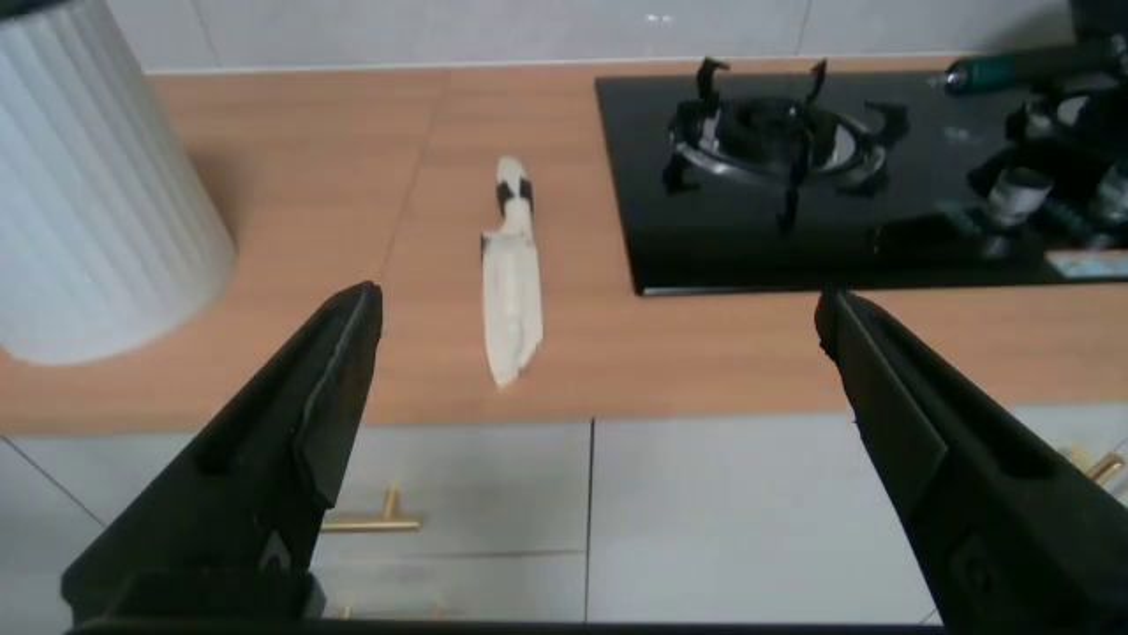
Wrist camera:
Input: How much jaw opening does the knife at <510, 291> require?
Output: About 39 mm, judging by the image.
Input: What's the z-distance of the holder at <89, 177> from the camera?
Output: Looks like 319 mm.
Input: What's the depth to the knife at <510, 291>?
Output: About 376 mm.
